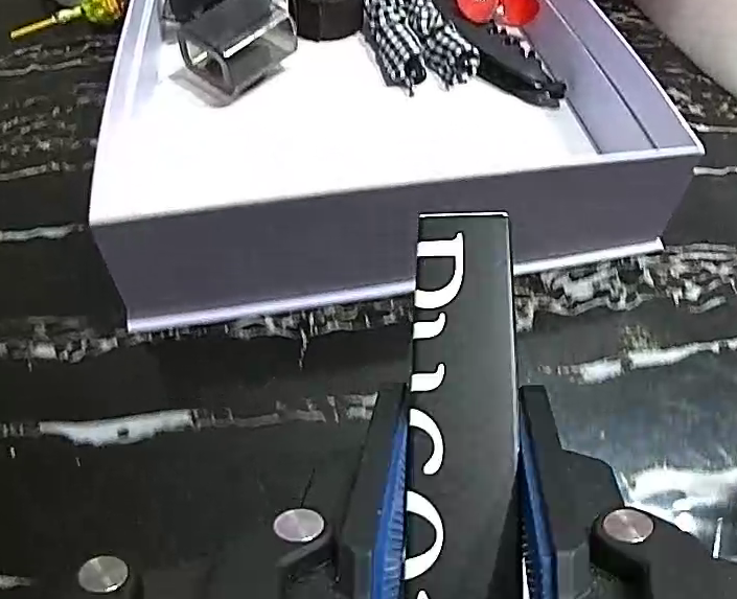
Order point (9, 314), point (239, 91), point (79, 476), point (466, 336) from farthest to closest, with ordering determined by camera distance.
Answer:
point (239, 91)
point (9, 314)
point (79, 476)
point (466, 336)

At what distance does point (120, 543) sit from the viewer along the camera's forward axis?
18.9cm

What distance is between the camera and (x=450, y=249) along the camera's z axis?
12.2 cm

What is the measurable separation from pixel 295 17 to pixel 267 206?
7.23 inches

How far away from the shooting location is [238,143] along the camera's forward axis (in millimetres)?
289

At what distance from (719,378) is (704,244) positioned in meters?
0.072

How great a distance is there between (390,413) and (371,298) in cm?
13.8

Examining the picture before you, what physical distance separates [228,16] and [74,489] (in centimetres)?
22.5

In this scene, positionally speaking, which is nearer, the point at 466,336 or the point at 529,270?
the point at 466,336

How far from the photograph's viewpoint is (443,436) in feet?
0.342

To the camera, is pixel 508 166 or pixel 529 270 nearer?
pixel 508 166

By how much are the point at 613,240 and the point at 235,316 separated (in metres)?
0.155

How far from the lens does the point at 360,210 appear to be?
207mm

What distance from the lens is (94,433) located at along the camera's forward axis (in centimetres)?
21.0

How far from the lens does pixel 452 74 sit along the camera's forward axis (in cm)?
31.3

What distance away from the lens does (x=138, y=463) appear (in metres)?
0.205

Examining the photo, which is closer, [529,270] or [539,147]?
[529,270]

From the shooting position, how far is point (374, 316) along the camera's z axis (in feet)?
0.790

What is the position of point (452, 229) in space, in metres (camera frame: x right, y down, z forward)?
(0.016, -0.014, 0.123)

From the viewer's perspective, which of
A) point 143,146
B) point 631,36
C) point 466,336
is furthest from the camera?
point 631,36

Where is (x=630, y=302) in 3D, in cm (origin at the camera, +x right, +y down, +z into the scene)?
(10.6, 0.3, 24.6)

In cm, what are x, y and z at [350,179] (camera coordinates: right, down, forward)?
(-0.8, -5.2, 27.8)

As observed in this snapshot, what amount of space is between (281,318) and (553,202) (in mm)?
109
